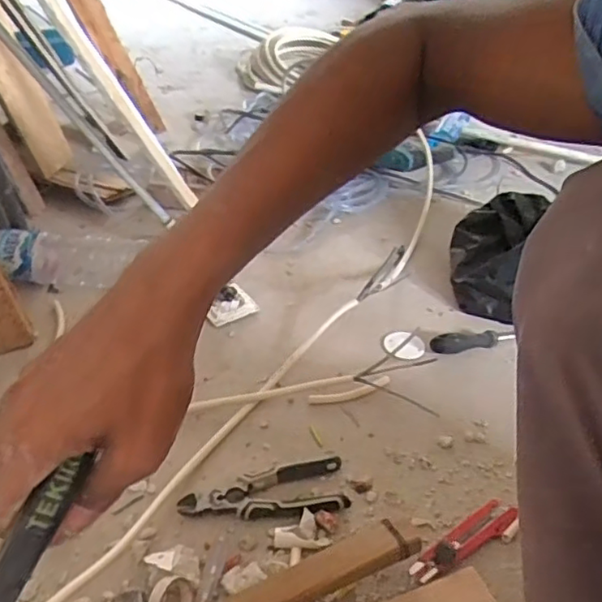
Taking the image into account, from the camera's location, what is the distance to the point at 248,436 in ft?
2.458

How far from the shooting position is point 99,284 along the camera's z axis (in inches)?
37.98

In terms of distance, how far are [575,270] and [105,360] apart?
21.2 cm

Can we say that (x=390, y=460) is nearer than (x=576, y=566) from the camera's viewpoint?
No

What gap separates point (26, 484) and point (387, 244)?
3.007 feet

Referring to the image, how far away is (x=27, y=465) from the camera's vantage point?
26.6cm

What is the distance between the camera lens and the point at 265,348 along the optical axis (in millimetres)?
861

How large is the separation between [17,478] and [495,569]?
51.8 cm

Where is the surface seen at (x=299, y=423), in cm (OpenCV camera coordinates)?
(-0.2, 15.7, 77.0)

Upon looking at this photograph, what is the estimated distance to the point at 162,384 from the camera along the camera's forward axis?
0.897 ft

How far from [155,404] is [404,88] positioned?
0.228 metres

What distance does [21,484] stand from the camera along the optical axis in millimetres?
272

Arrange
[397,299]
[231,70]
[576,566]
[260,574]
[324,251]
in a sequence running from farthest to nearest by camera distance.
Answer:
[231,70] > [324,251] > [397,299] > [260,574] > [576,566]

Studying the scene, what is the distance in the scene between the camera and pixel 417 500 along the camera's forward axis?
0.686 meters

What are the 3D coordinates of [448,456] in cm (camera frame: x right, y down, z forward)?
(18.1, 19.1, 73.7)

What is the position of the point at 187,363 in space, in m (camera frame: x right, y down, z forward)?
(-0.053, 0.029, 0.282)

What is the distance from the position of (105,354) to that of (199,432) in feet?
1.659

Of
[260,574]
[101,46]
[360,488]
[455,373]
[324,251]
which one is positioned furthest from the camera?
[101,46]

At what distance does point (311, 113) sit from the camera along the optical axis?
333 mm

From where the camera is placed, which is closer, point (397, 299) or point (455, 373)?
point (455, 373)

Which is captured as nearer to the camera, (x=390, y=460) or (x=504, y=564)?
(x=504, y=564)

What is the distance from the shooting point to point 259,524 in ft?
2.132

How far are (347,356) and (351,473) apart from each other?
212 millimetres
